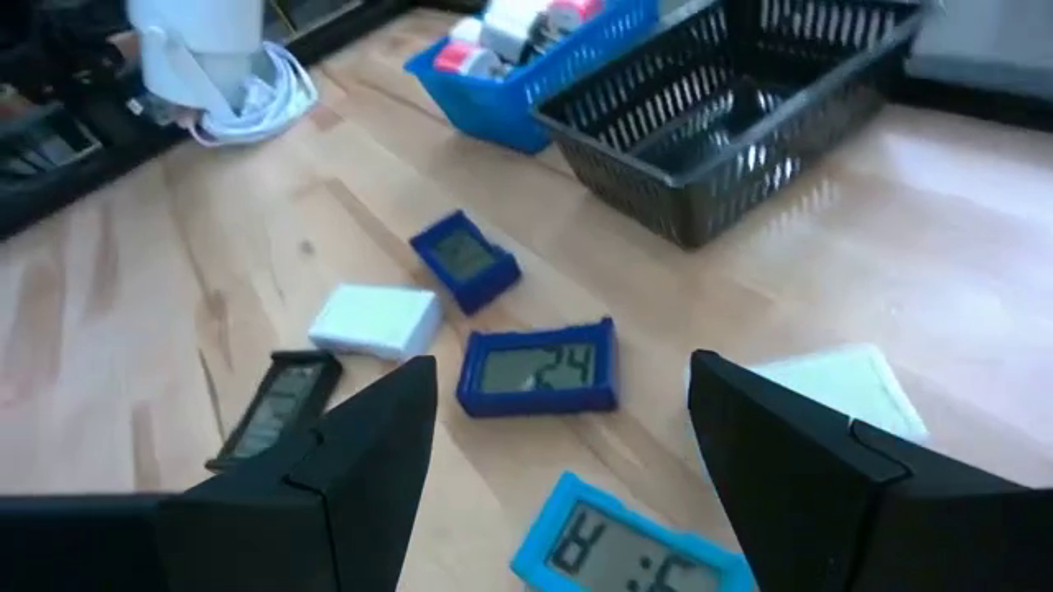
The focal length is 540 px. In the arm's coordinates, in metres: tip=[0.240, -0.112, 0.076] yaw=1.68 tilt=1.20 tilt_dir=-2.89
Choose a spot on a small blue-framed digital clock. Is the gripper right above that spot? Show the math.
Small blue-framed digital clock: pixel (598, 550)
Going straight down, the gripper lands at: (646, 532)
Offset right in the image ≈ -0.014 m
Offset up in the image ≈ -0.002 m
Image right, in the arm's axes = (cos(yaw), sin(yaw)) = (cos(1.68), sin(1.68)) = (-0.109, 0.994)
Image up, in the arm's axes = (-sin(yaw), cos(yaw)) = (-0.994, -0.109)
Move = offset right × image right + offset up × image up = -0.014 × (-0.109, 0.994) + (-0.002) × (-0.994, -0.109) = (0.004, -0.014) m
New position = tip + move = (0.240, -0.112) + (0.004, -0.014) = (0.244, -0.126) m
Length of the move = √(0.004² + (-0.014)²) = 0.015 m
Lined up (within 0.02 m)? 0.015 < 0.02, so yes
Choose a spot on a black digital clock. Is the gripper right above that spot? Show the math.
Black digital clock: pixel (301, 379)
Going straight down, the gripper lands at: (646, 532)
Offset right in the image ≈ -0.146 m
Offset up in the image ≈ 0.089 m
Image right, in the arm's axes = (cos(yaw), sin(yaw)) = (cos(1.68), sin(1.68)) = (-0.109, 0.994)
Image up, in the arm's axes = (-sin(yaw), cos(yaw)) = (-0.994, -0.109)
Move = offset right × image right + offset up × image up = -0.146 × (-0.109, 0.994) + 0.089 × (-0.994, -0.109) = (-0.073, -0.155) m
New position = tip + move = (0.240, -0.112) + (-0.073, -0.155) = (0.167, -0.267) m
Length of the move = √((-0.073)² + (-0.155)²) = 0.171 m
Lined up (within 0.02 m)? 0.171 ≥ 0.02, so no
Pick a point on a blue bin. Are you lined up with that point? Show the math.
Blue bin: pixel (487, 106)
Going straight down, the gripper lands at: (646, 532)
Offset right in the image ≈ -0.048 m
Offset up in the image ≈ 0.249 m
Image right, in the arm's axes = (cos(yaw), sin(yaw)) = (cos(1.68), sin(1.68)) = (-0.109, 0.994)
Image up, in the arm's axes = (-sin(yaw), cos(yaw)) = (-0.994, -0.109)
Move = offset right × image right + offset up × image up = -0.048 × (-0.109, 0.994) + 0.249 × (-0.994, -0.109) = (-0.242, -0.075) m
New position = tip + move = (0.240, -0.112) + (-0.242, -0.075) = (-0.002, -0.187) m
Length of the move = √((-0.242)² + (-0.075)²) = 0.253 m
Lined up (within 0.02 m)? 0.253 ≥ 0.02, so no
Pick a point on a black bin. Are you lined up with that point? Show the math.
Black bin: pixel (693, 125)
Going straight down, the gripper lands at: (646, 532)
Offset right in the image ≈ 0.064 m
Offset up in the image ≈ 0.221 m
Image right, in the arm's axes = (cos(yaw), sin(yaw)) = (cos(1.68), sin(1.68)) = (-0.109, 0.994)
Image up, in the arm's axes = (-sin(yaw), cos(yaw)) = (-0.994, -0.109)
Move = offset right × image right + offset up × image up = 0.064 × (-0.109, 0.994) + 0.221 × (-0.994, -0.109) = (-0.227, 0.040) m
New position = tip + move = (0.240, -0.112) + (-0.227, 0.040) = (0.013, -0.072) m
Length of the move = √((-0.227)² + 0.040²) = 0.230 m
Lined up (within 0.02 m)? 0.230 ≥ 0.02, so no
